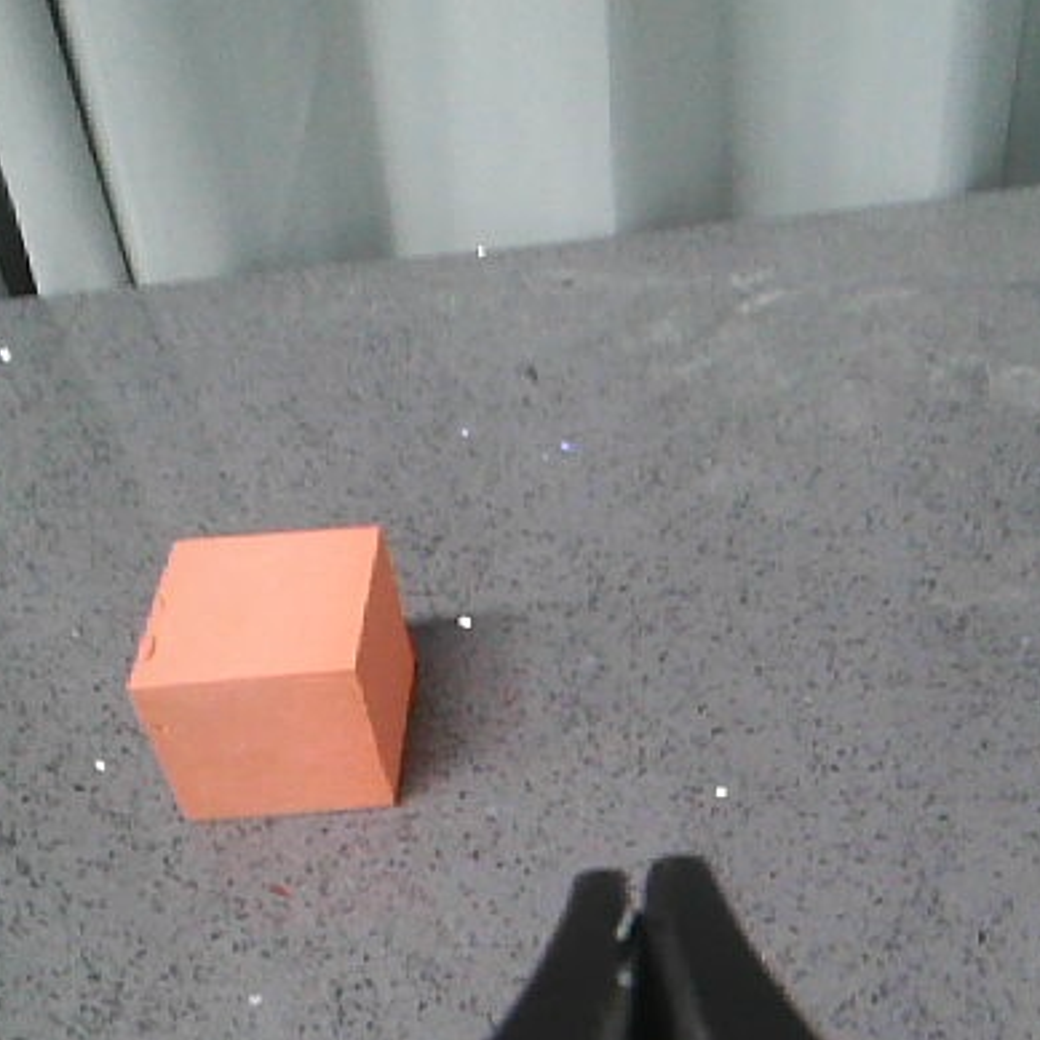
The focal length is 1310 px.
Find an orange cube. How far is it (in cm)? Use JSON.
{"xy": [276, 661], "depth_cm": 34.9}
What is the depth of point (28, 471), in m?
0.52
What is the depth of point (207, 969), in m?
0.35
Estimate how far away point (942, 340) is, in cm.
54.9
